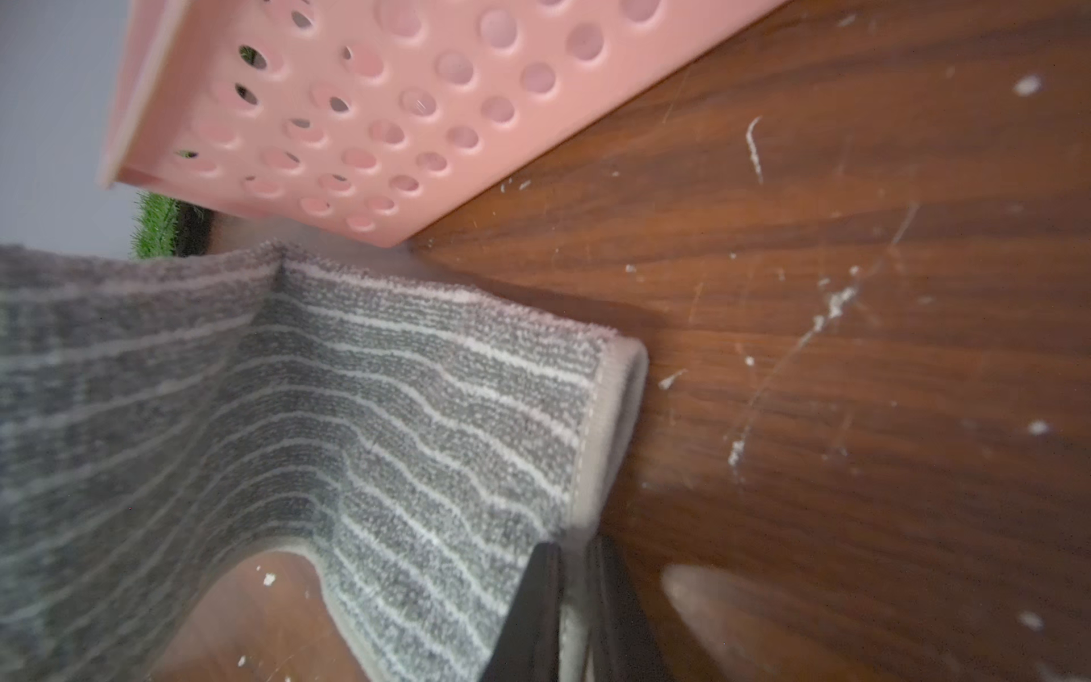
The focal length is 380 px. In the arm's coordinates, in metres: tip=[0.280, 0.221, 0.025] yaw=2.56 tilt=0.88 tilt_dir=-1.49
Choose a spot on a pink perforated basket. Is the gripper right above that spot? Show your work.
Pink perforated basket: at (342, 115)
Where the gripper would land: (581, 548)
Offset right in the picture ≈ -0.038 m
Offset up in the picture ≈ 0.107 m
Picture right, in the arm's axes = (cos(yaw), sin(yaw)) = (cos(2.56), sin(2.56)) = (-0.836, 0.549)
Picture up, in the arm's axes = (-sin(yaw), cos(yaw)) = (-0.549, -0.836)
Move = offset right · picture right + offset up · picture up = -0.038 · (-0.836, 0.549) + 0.107 · (-0.549, -0.836) = (-0.027, -0.110) m
New position = tip + move = (0.280, 0.221) + (-0.027, -0.110) = (0.253, 0.111) m
Distance to move = √((-0.027)² + (-0.110)²) = 0.113 m
Lined up (within 0.02 m)? 0.113 ≥ 0.02, so no
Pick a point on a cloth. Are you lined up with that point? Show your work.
Cloth: at (244, 403)
Where the gripper would land: (581, 548)
Offset right in the picture ≈ -0.109 m
Offset up in the picture ≈ 0.036 m
Picture right, in the arm's axes = (cos(yaw), sin(yaw)) = (cos(2.56), sin(2.56)) = (-0.836, 0.549)
Picture up, in the arm's axes = (-sin(yaw), cos(yaw)) = (-0.549, -0.836)
Move = offset right · picture right + offset up · picture up = -0.109 · (-0.836, 0.549) + 0.036 · (-0.549, -0.836) = (0.071, -0.090) m
New position = tip + move = (0.280, 0.221) + (0.071, -0.090) = (0.351, 0.131) m
Distance to move = √(0.071² + (-0.090)²) = 0.115 m
Lined up (within 0.02 m)? 0.115 ≥ 0.02, so no
